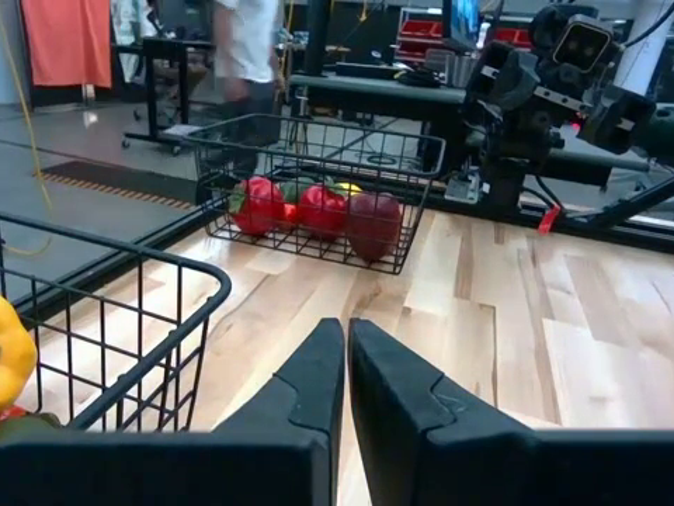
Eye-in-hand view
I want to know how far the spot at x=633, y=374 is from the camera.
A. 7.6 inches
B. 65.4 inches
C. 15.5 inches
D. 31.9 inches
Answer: C
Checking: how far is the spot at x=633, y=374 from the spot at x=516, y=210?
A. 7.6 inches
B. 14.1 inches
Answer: B
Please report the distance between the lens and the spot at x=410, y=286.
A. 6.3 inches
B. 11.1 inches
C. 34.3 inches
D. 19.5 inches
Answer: D
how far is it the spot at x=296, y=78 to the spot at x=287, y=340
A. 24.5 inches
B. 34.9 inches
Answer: B
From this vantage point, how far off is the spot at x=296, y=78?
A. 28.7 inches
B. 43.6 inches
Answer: B
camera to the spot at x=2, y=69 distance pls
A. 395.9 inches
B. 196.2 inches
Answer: B
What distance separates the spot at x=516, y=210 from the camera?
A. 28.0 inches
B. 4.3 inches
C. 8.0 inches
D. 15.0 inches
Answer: A
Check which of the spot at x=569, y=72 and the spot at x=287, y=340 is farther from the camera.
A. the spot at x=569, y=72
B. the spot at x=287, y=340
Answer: A
